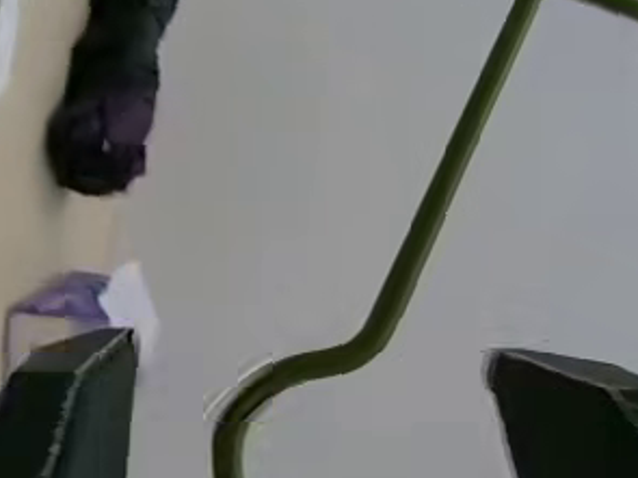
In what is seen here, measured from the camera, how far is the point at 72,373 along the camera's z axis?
0.249ft

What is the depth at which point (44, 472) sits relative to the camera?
6.3 centimetres

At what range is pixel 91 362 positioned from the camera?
8.0cm

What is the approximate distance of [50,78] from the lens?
20.92 inches

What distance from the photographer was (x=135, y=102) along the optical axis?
0.52 m

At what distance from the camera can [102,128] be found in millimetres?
500

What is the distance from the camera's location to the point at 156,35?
0.57 meters

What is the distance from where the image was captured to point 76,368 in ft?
0.25
